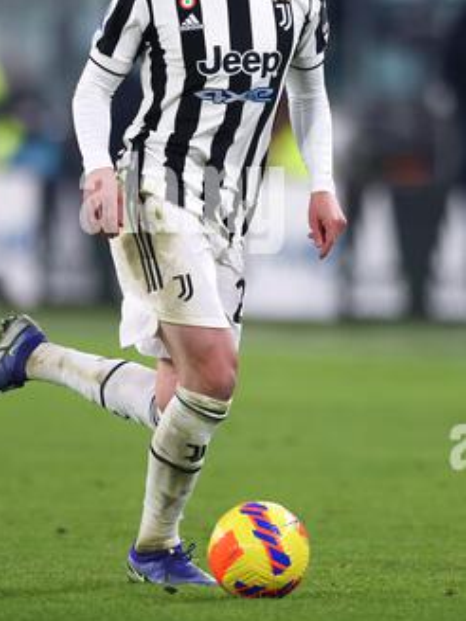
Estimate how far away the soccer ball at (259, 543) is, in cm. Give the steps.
Edge pixels: (207, 550), (309, 550)
Physical size ≈ 27.5 cm
Size in pixels = 309 − 207 = 102 px
Focal length ≈ 3960 px
Distance = focal length × physical size / size in pixels = 3960 × 27.5 / 102 = 1067.6 cm
